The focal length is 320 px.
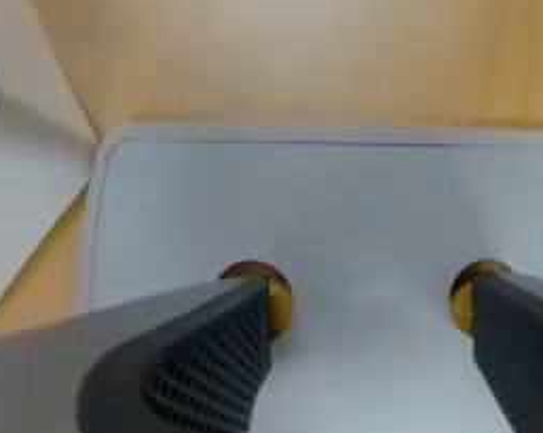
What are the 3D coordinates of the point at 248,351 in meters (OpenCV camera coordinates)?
(-0.007, 0.035, 0.087)

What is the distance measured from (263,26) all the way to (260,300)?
0.10 m

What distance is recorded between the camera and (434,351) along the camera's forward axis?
9.8cm

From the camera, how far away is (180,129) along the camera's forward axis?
11.2cm

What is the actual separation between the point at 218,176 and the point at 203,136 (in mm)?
15

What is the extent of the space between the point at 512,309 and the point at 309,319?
6.3 cm

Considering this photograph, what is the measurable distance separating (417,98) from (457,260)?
0.06 meters

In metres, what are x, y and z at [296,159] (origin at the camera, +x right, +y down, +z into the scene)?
(0.007, -0.016, 0.093)

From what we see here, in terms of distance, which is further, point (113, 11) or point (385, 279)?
point (113, 11)

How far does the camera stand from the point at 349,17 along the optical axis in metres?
0.11

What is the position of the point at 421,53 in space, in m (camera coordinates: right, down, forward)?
(0.055, -0.061, 0.100)

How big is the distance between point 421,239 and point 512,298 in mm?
38

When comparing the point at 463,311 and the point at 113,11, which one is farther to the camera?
the point at 113,11

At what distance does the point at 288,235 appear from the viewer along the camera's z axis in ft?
0.35

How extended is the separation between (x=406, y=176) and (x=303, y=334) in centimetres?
6.3

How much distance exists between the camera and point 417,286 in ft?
0.32

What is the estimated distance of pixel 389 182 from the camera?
9.7 cm

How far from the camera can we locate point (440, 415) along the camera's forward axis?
0.10m

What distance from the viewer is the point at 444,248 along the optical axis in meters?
0.09

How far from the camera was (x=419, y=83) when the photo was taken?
0.330 ft

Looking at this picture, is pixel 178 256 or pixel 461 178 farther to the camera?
pixel 178 256
